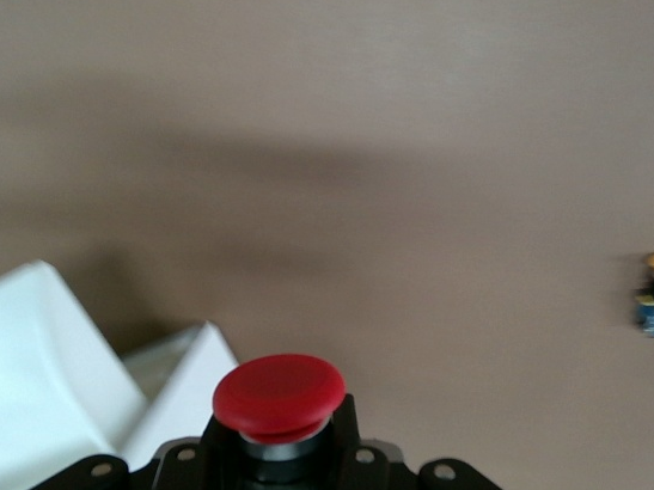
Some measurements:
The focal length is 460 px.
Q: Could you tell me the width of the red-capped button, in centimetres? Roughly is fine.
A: 4 centimetres
